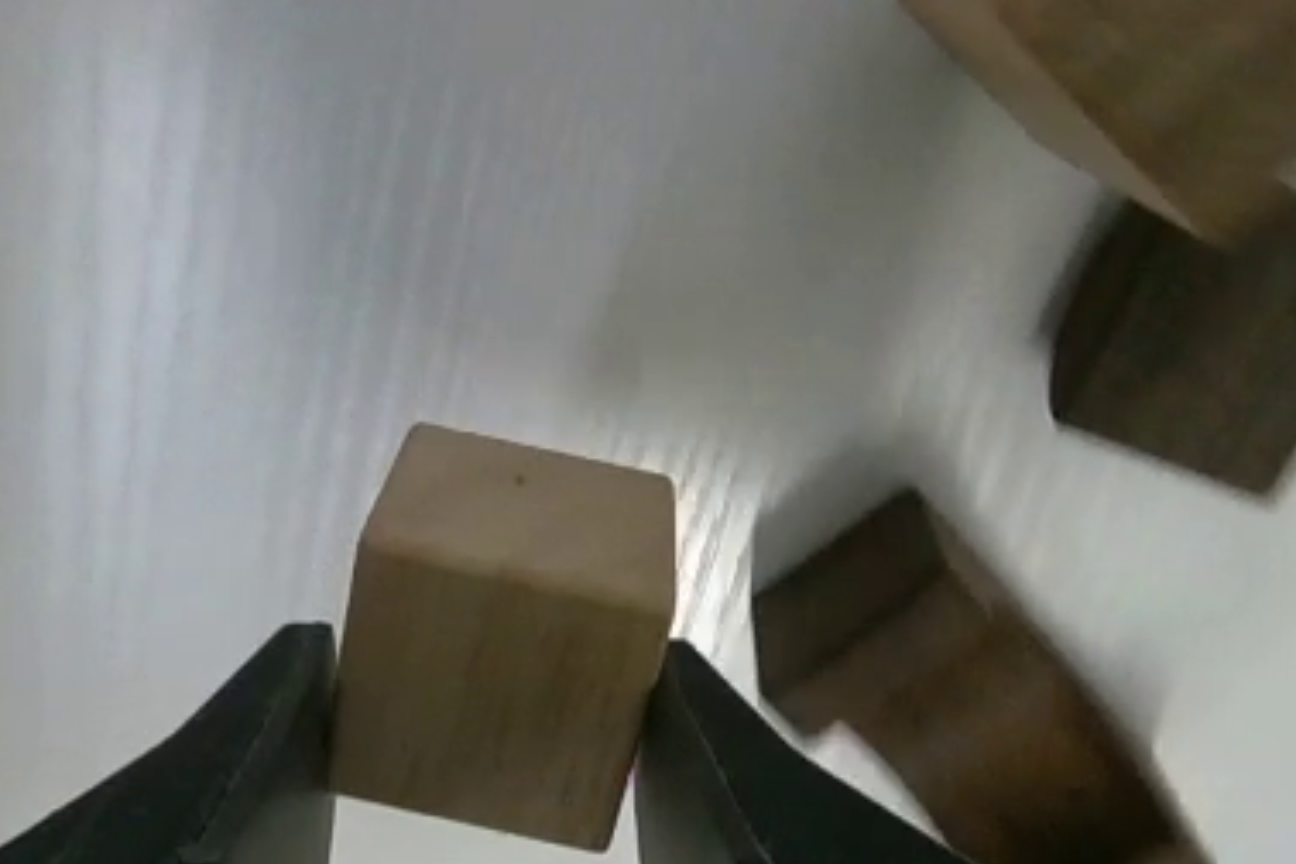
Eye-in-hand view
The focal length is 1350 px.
Prompt: Give me the depth of the tan cube located at <512, 605>.
Response: 12.6 cm.

Prompt: Give me the depth of the dark brown block located at <1205, 358>.
Response: 16.2 cm.

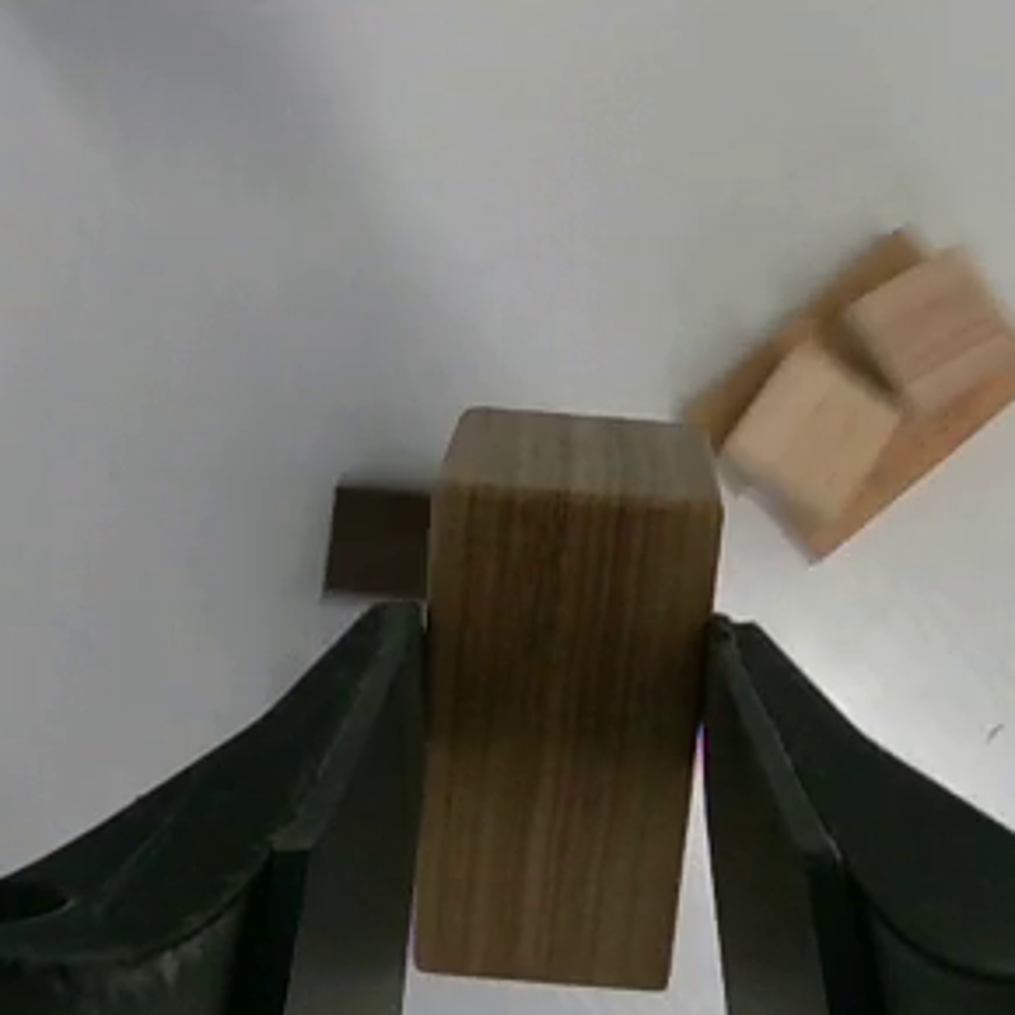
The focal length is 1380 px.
Prompt: Give me the depth of the dark brown wooden block located at <575, 526>.
Response: 13.7 cm.

Prompt: Give me the depth of the light tan cube located at <817, 428>.
Response: 30.9 cm.

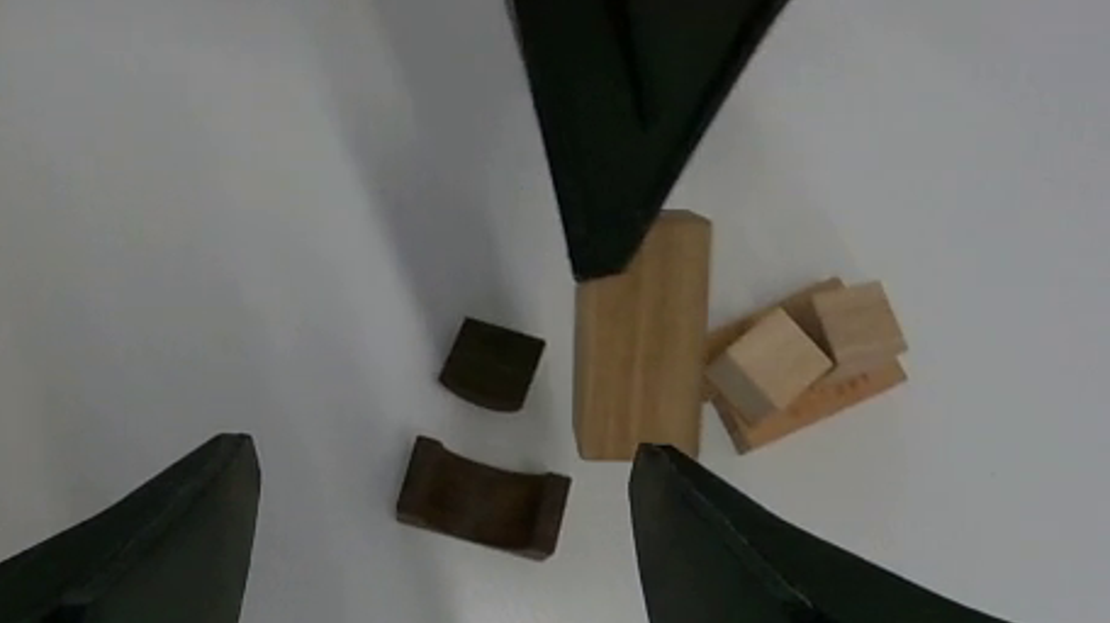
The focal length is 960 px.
Prompt: Give me the depth of the dark brown block located at <475, 502>.
Response: 36.5 cm.

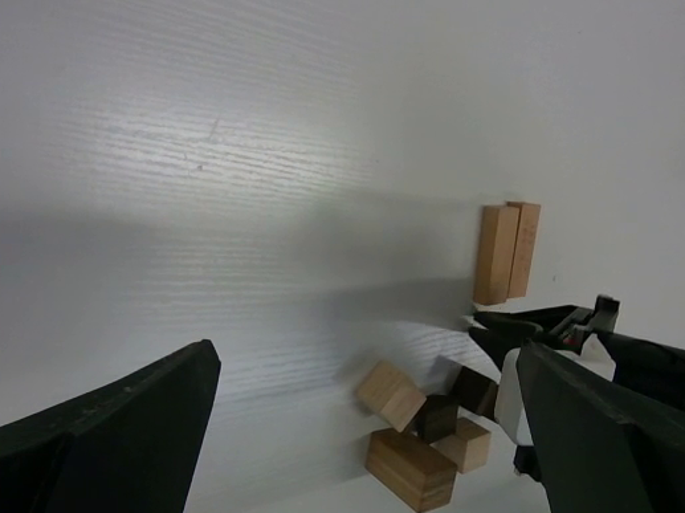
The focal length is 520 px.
Prompt: Give me the depth of the tan cube located at <467, 446>.
Response: 40.0 cm.

